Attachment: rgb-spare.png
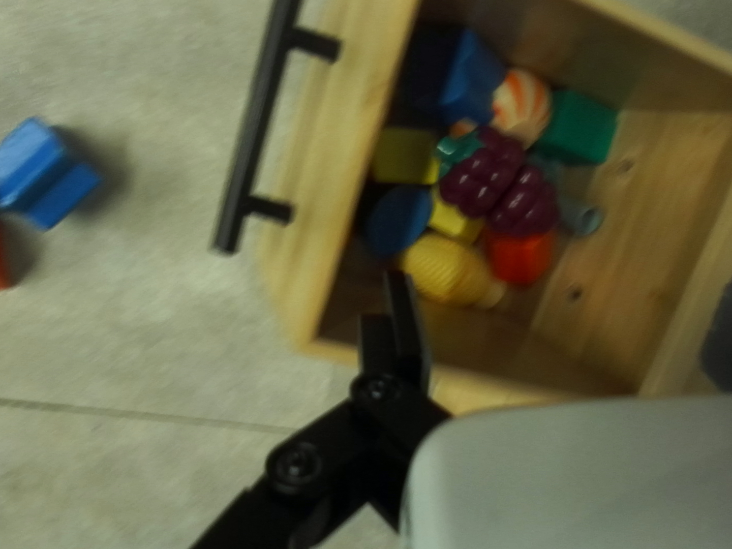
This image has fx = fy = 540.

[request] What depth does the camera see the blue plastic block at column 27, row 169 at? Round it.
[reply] Roughly 0.25m.
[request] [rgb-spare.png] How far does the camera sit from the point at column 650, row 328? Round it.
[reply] It's roughly 0.27m from the lens.
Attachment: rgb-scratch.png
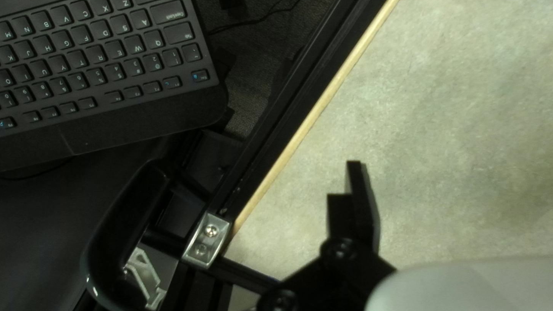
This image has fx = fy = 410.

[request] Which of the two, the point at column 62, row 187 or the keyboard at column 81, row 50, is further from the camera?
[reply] I think the point at column 62, row 187.
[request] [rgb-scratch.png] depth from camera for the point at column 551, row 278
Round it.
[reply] I'd estimate 0.07m.
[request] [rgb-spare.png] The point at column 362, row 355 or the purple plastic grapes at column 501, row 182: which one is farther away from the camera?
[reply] The purple plastic grapes at column 501, row 182 are the farther one.
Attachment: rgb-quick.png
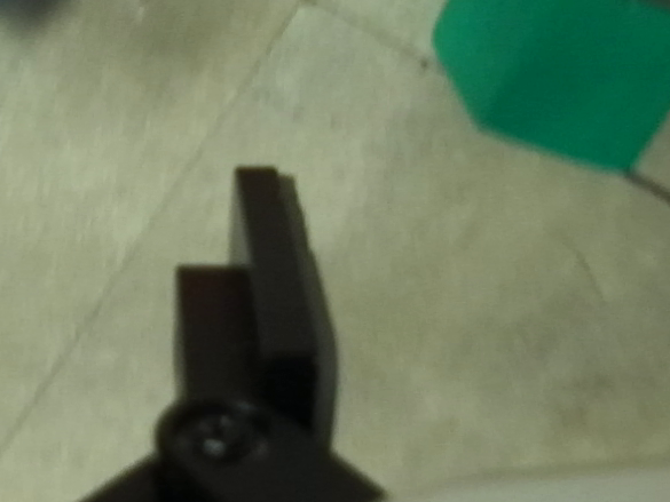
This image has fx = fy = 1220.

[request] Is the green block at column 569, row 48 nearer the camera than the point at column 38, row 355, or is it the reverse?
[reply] The green block at column 569, row 48.
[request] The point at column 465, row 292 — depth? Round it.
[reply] Roughly 0.30m.
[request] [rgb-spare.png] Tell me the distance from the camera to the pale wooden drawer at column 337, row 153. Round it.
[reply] Close to 0.20m.
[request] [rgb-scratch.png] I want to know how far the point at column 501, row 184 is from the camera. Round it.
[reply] I'd estimate 0.25m.
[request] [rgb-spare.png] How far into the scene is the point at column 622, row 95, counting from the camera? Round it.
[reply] 0.29m, roughly.
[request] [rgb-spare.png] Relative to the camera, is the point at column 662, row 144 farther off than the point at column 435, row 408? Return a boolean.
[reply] true
